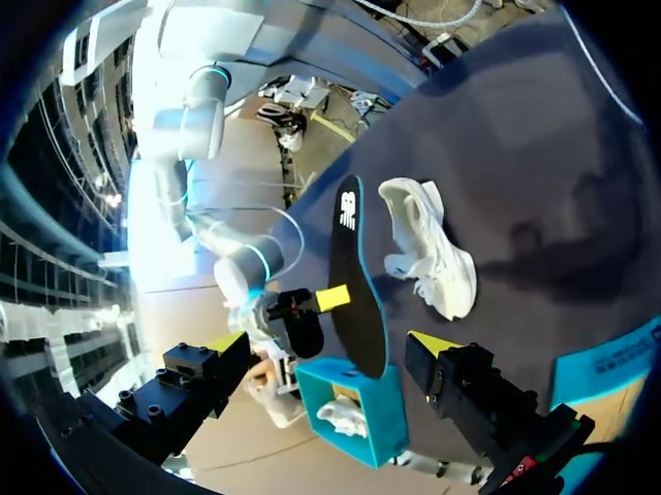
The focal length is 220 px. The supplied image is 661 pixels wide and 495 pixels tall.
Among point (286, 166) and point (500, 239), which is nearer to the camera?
point (500, 239)

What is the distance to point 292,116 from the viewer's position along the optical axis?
2297 mm

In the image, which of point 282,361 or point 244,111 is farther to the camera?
point 244,111

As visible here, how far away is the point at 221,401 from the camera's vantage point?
0.219 feet

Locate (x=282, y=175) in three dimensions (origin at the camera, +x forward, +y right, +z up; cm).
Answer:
(264.7, -59.5, 98.8)

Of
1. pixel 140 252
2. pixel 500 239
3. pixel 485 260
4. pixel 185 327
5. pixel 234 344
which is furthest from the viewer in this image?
pixel 185 327

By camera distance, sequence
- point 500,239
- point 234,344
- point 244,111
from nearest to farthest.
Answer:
point 234,344 → point 500,239 → point 244,111

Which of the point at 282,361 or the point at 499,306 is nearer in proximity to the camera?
the point at 499,306

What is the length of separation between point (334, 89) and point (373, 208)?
2.01m

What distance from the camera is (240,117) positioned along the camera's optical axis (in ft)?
7.97

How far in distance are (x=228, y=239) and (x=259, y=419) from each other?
7.860ft

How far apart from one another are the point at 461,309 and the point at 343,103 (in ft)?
6.75

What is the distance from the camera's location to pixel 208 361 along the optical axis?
65mm

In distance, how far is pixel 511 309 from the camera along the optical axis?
278 millimetres

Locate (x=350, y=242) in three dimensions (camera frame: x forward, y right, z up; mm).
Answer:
(258, 26, 11)

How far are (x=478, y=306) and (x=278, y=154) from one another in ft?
9.58

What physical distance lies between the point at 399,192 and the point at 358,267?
0.22 m

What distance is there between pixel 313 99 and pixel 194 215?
201.8cm

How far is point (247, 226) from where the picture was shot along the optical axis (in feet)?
7.31

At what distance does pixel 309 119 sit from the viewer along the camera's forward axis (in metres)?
2.22

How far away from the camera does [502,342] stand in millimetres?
286

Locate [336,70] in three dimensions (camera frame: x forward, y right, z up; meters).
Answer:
(0.596, 0.027, 0.669)

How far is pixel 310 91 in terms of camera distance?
70.02 inches
